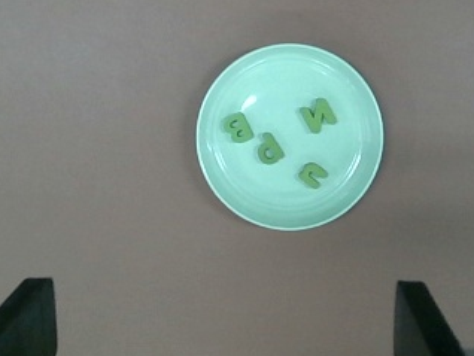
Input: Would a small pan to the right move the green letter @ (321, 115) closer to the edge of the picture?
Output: no
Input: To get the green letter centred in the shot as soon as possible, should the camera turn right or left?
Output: right
